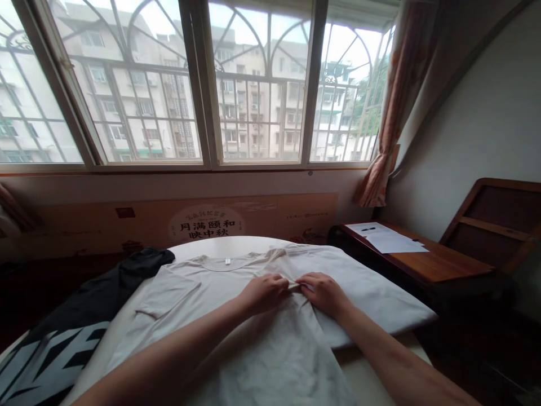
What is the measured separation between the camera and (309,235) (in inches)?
71.03

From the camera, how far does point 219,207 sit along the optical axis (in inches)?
55.63

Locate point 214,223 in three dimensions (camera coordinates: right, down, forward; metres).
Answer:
(-0.473, 0.228, 1.493)

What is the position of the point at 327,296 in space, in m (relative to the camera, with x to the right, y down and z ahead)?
(0.122, 0.271, 0.393)

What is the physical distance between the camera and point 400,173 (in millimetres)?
1514

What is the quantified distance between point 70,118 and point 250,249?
4.529ft

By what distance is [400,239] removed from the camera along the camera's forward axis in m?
1.247

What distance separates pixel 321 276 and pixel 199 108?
136.7 centimetres

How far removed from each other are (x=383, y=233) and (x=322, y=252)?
0.983m

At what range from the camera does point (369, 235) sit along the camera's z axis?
1.323 m

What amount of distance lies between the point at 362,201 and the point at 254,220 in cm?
99.0

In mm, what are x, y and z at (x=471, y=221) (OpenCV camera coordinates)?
(1284, 157, 1191)

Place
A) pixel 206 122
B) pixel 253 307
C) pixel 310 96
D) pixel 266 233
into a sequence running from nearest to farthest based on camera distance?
pixel 253 307 < pixel 206 122 < pixel 310 96 < pixel 266 233

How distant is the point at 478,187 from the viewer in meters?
1.110

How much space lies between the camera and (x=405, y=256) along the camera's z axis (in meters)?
1.055

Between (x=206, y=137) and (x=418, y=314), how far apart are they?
4.674 ft

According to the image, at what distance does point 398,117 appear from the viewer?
137.9 cm

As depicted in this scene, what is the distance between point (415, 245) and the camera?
45.69 inches

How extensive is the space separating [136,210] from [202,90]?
1147 mm

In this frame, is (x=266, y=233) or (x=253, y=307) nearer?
(x=253, y=307)

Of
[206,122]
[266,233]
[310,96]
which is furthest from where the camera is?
[266,233]

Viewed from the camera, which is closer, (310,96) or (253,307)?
(253,307)

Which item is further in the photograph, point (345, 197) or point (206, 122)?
point (345, 197)
